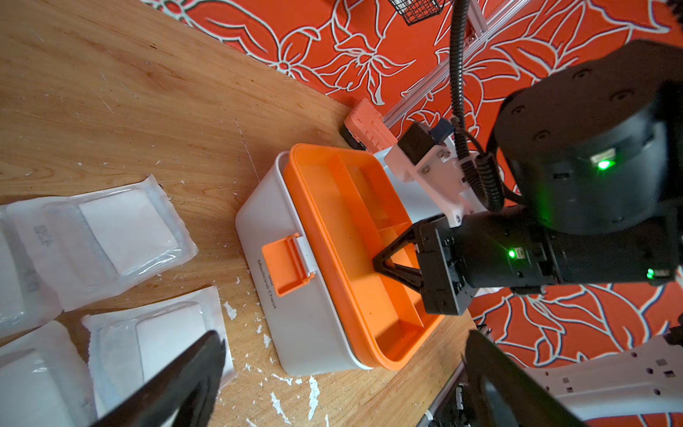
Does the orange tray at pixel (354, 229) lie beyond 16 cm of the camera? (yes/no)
yes
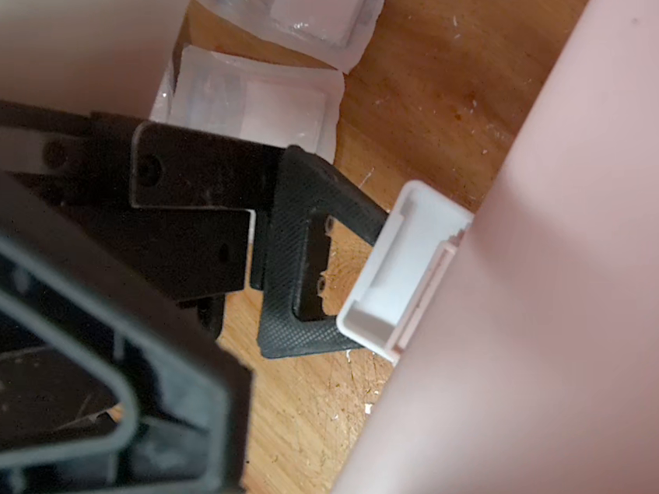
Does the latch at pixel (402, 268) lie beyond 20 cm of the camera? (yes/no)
no
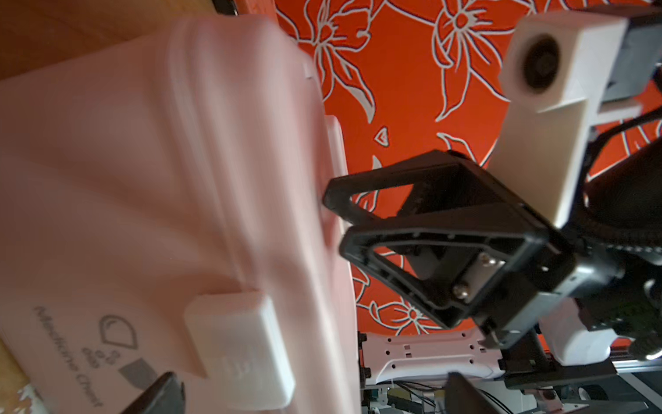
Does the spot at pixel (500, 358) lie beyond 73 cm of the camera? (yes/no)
no
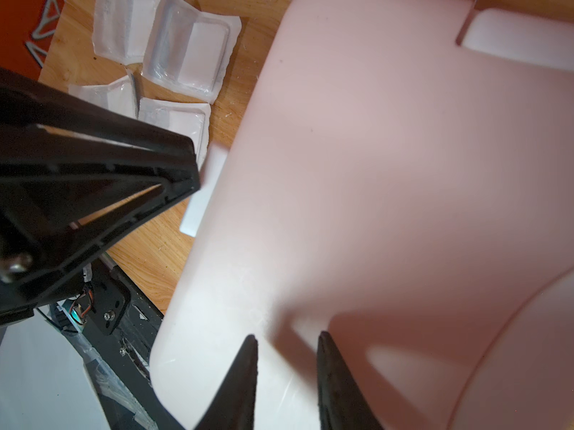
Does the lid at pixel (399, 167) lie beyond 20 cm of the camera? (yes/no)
no
